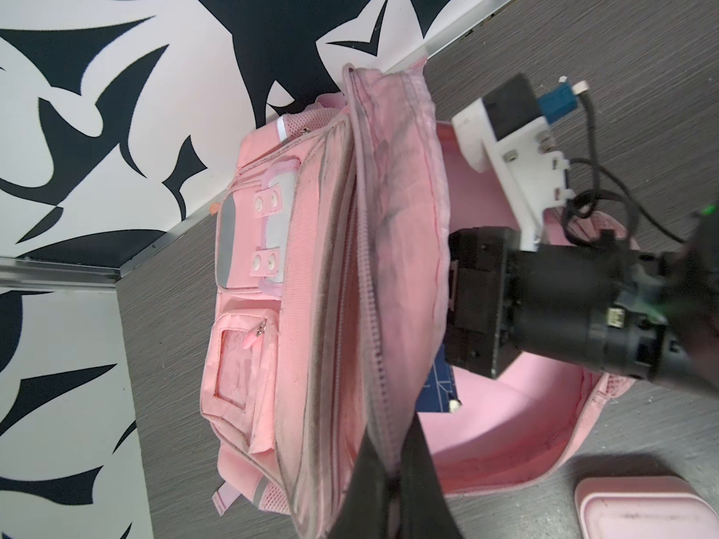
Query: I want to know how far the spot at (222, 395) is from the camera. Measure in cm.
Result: The camera is 33 cm from the spot at (222, 395).
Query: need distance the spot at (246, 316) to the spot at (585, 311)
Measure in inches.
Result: Somewhere around 12 in.
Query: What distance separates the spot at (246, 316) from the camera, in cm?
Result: I'd estimate 33 cm.
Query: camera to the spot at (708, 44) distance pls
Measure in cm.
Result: Approximately 24 cm.
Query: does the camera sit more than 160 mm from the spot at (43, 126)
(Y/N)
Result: Y
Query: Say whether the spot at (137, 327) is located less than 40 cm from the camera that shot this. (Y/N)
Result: N
